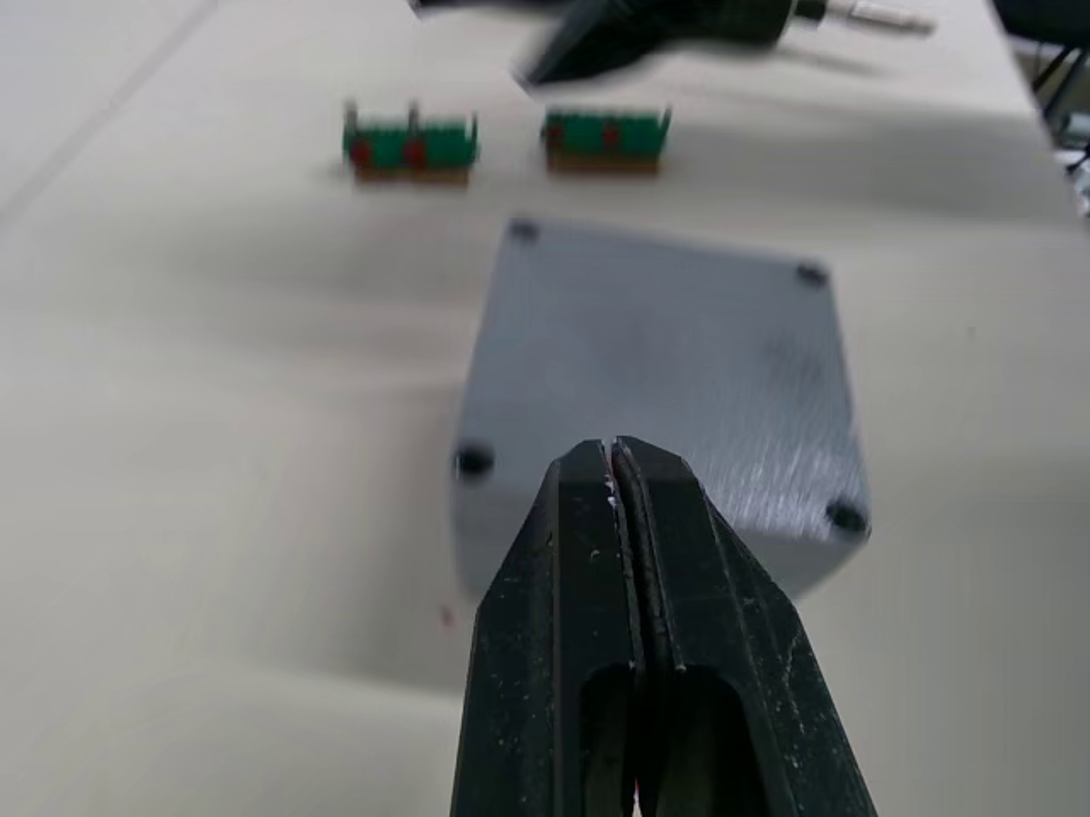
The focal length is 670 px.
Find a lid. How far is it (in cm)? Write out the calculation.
Location: (666, 365)
Edge pixels: (462, 408), (854, 410)
Size in the image = √((854 - 462)² + (410 - 408)²) = 392 px
Actual size ≈ 7.8 cm
Depth = focal length · actual size / size in the image = 670 · 7.8 / 392 = 13.3 cm
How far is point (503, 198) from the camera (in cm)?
24.8
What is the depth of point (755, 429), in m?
0.13
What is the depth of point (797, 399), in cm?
13.2
